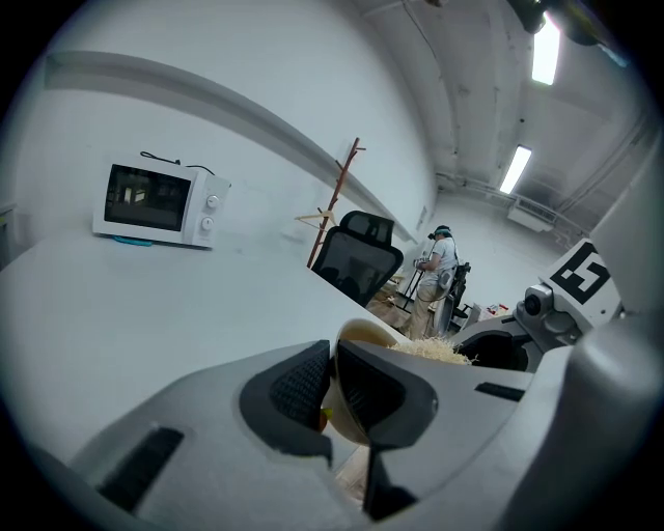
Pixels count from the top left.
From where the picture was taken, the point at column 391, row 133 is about 55.5 inches away.
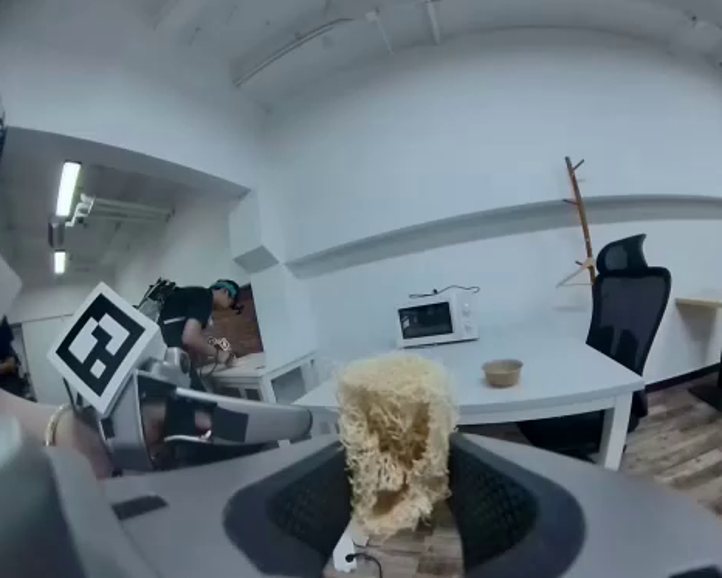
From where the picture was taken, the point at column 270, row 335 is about 79.7 inches away.
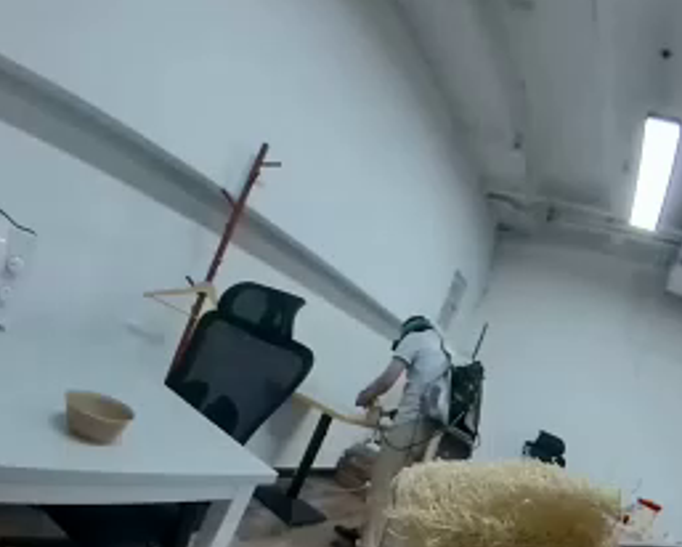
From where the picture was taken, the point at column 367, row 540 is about 81.8 inches away.
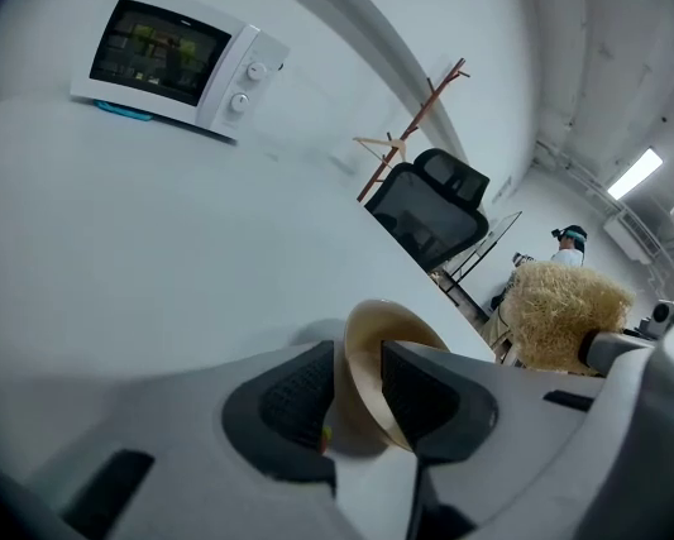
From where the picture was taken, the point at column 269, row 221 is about 9.9 inches away.
